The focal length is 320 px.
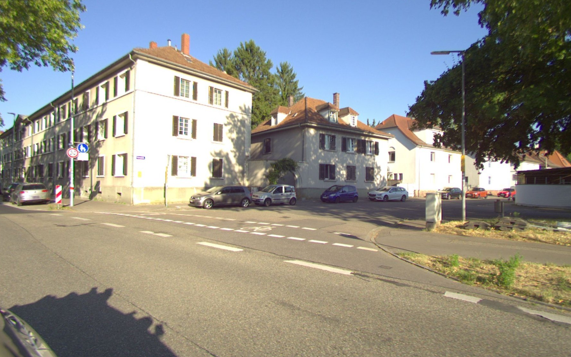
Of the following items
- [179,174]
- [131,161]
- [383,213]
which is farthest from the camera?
[179,174]

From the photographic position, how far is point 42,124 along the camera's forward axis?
38638 millimetres

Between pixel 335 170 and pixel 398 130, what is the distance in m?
15.9

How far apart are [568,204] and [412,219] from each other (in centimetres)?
1715

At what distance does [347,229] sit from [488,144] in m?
11.6

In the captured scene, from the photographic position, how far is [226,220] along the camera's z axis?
12.7 m

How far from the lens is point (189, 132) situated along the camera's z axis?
78.5ft

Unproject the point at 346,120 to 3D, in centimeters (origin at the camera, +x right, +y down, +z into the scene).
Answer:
(682, -626, 3539)

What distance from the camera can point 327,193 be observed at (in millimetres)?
27207

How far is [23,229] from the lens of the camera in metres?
9.63

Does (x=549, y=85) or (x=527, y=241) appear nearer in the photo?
(x=527, y=241)

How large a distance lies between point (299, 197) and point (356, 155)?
916 centimetres

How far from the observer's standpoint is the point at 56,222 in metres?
11.5

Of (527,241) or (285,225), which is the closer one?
(527,241)

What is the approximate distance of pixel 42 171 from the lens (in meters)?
37.8

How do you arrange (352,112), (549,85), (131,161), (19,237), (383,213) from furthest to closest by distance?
(352,112)
(131,161)
(383,213)
(549,85)
(19,237)

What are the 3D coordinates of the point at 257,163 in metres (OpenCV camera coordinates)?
(-2.41, -1.22, 27.39)

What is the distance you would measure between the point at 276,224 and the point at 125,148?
1530 cm

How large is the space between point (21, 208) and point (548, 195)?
118ft

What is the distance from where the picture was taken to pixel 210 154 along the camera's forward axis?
25335mm

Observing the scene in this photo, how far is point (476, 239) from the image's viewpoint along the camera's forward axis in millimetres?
8796

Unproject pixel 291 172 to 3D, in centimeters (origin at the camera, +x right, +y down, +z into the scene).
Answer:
(64, -62, 3144)
